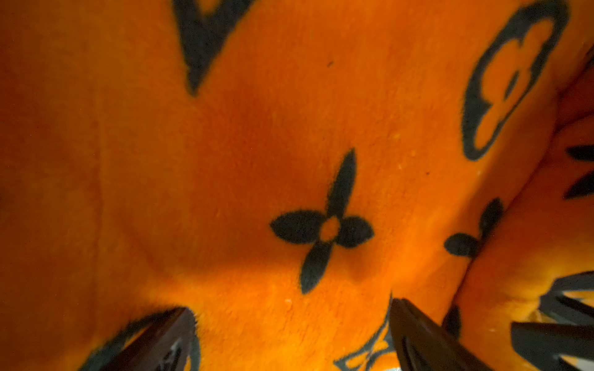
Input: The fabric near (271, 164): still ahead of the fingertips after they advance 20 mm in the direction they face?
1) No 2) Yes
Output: 1
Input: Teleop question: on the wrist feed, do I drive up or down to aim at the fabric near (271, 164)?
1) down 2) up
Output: 2
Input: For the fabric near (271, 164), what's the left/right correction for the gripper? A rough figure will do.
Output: left by 9 mm
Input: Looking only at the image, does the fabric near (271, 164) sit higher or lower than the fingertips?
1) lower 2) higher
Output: 2
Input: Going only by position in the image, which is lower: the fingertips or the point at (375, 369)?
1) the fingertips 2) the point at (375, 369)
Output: 2
